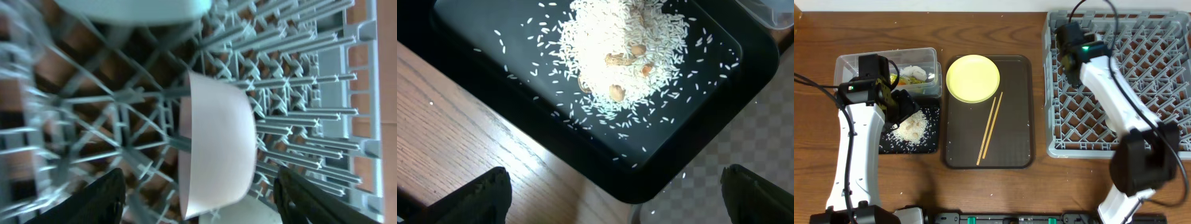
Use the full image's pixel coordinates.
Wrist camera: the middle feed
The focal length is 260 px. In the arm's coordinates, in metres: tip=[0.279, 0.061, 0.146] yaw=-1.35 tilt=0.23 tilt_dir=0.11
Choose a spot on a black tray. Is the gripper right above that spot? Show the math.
Black tray: at (469, 8)
Where the gripper would land: (609, 88)
Offset right in the image ≈ -0.125 m
Offset up in the image ≈ 0.071 m
Image right, in the arm's axes = (cos(yaw), sin(yaw)) = (cos(-1.35), sin(-1.35)) = (0.219, -0.976)
Image up, in the arm's axes = (-sin(yaw), cos(yaw)) = (0.976, 0.219)
Move = offset right × image right + offset up × image up = -0.125 × (0.219, -0.976) + 0.071 × (0.976, 0.219) = (0.042, 0.138) m
Target = tip + move = (0.279, 0.061) + (0.042, 0.138) = (0.321, 0.199) m
Distance to move = √(0.042² + 0.138²) = 0.144 m
Lined up (within 0.02 m)? 0.144 ≥ 0.02, so no
